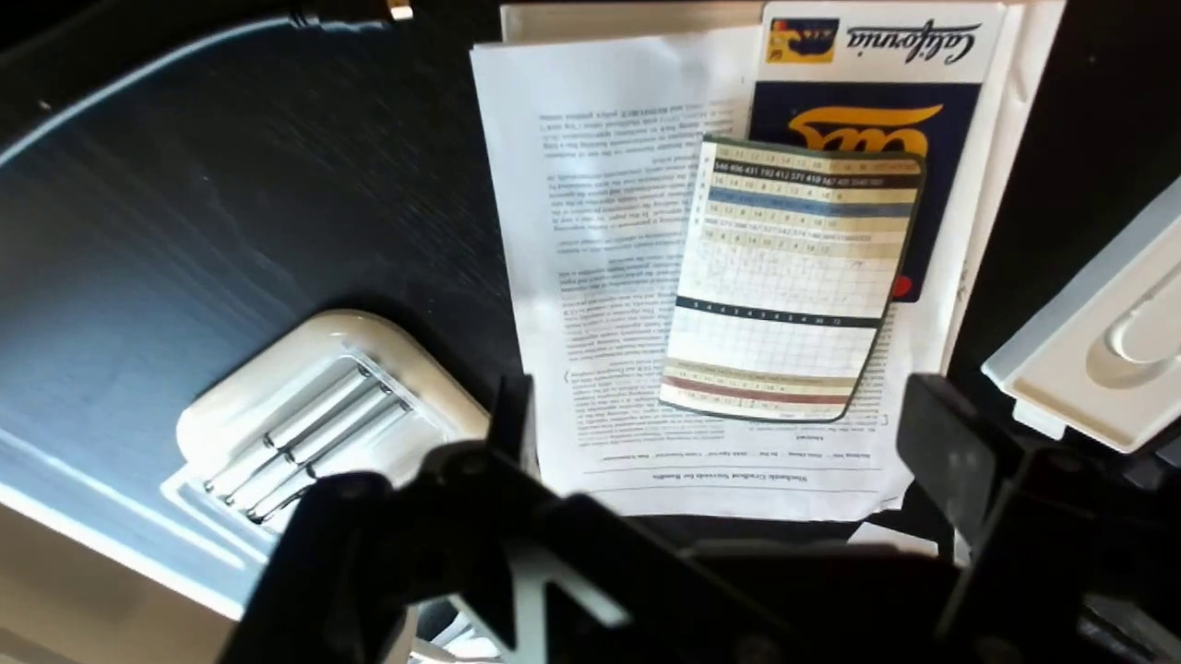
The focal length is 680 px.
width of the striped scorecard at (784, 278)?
Roughly 9.9 centimetres.
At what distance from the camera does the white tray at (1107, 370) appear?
Roughly 33.2 centimetres.
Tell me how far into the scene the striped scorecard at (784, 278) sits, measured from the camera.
Roughly 31.9 centimetres.
